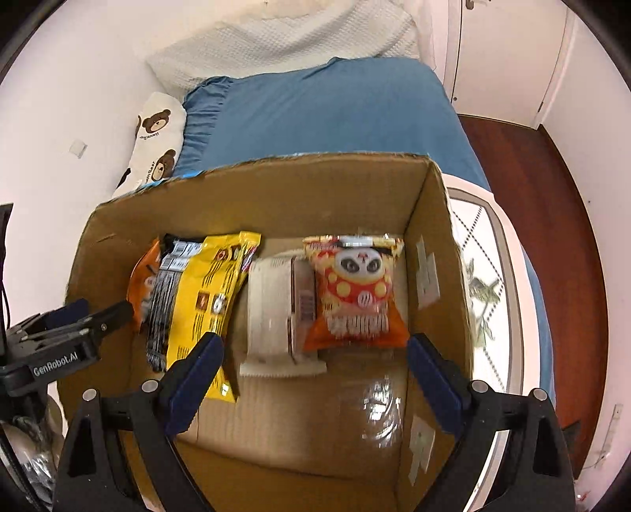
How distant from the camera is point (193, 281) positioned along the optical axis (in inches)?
7.91

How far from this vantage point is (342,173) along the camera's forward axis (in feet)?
0.488

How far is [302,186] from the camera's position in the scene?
16.3cm

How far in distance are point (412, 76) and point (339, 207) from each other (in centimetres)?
98.8

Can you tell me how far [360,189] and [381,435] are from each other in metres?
0.191

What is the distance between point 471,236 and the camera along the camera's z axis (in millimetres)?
214

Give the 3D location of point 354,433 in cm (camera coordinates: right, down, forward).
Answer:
(3.4, 13.7, 16.1)

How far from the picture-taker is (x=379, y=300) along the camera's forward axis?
17.1cm

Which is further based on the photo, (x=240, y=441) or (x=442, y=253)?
(x=240, y=441)

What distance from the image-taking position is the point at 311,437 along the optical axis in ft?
0.548

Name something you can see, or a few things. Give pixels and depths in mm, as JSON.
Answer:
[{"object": "yellow bag", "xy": [209, 292], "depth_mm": 196}, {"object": "black striped pack", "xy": [164, 299], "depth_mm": 201}, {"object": "white pack", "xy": [268, 311], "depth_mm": 190}, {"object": "open cardboard box", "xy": [430, 221], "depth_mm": 142}, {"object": "bear-print pillow", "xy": [158, 130], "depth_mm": 840}, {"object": "orange panda pack", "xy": [355, 292], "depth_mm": 173}]

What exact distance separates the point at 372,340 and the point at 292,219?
116 mm

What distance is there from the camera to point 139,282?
21.1 centimetres

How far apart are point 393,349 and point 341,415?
0.224 ft

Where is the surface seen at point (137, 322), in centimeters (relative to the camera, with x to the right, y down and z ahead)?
(-17.1, 5.7, 18.9)

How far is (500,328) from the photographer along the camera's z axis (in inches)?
6.73

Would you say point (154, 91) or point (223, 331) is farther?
point (154, 91)

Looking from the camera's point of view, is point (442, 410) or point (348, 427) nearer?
point (442, 410)
